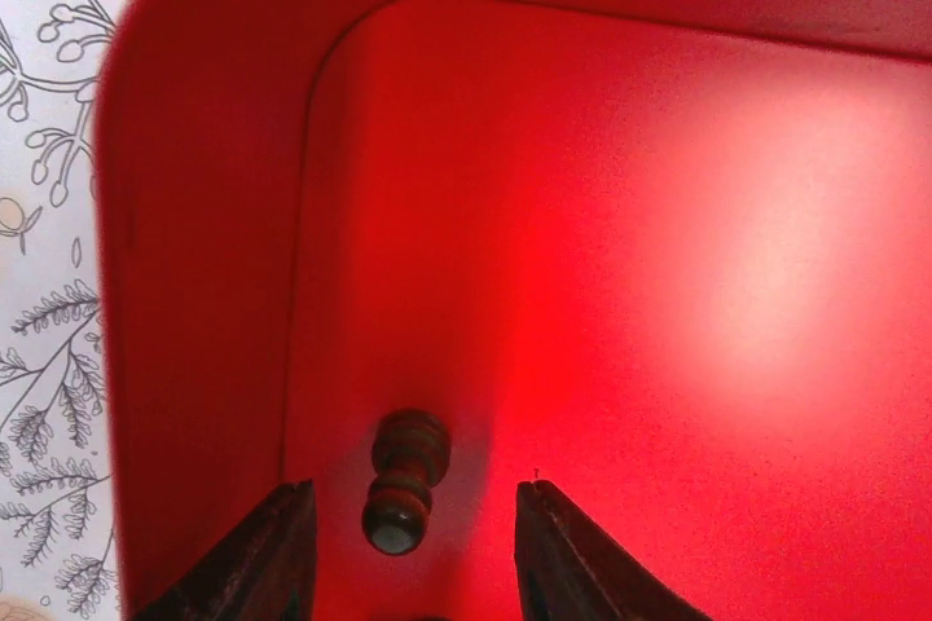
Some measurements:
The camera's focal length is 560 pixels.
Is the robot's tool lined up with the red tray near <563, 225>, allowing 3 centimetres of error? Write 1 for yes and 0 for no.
0
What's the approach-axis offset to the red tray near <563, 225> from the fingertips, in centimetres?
2.1 centimetres
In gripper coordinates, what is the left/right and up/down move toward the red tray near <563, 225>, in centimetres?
right: 2.5 centimetres, up: 4.4 centimetres
